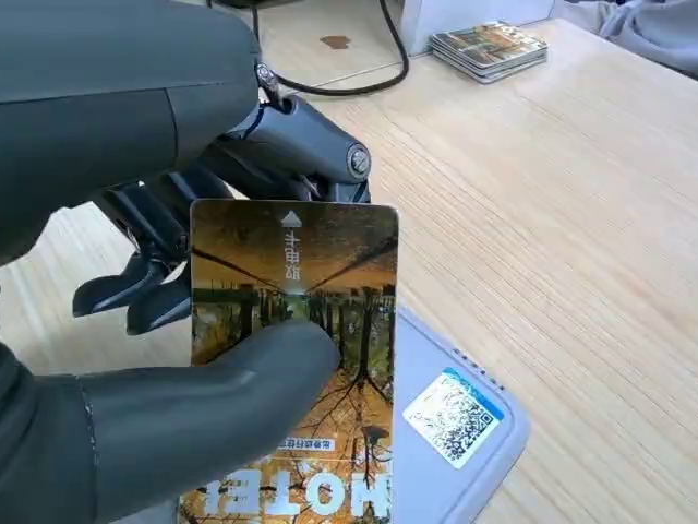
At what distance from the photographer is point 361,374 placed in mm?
113

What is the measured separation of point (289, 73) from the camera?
1.075ft

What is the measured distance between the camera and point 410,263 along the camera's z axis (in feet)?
0.710

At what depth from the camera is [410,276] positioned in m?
0.210

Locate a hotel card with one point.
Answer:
(315, 309)

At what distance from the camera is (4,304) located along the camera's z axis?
179 mm

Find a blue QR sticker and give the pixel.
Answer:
(448,417)

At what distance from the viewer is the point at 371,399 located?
0.113 meters
